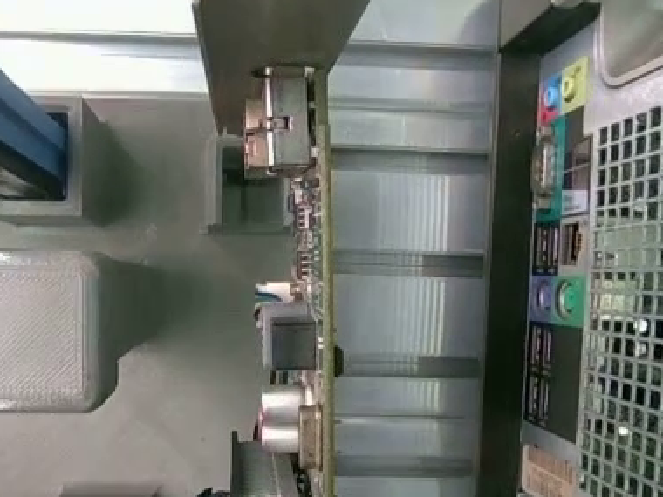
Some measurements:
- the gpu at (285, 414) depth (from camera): 135 mm
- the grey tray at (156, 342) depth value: 250 mm
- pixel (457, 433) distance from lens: 272 mm
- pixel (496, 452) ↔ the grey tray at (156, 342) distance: 133 mm
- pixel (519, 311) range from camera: 260 mm
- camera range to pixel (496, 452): 258 mm
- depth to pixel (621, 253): 207 mm
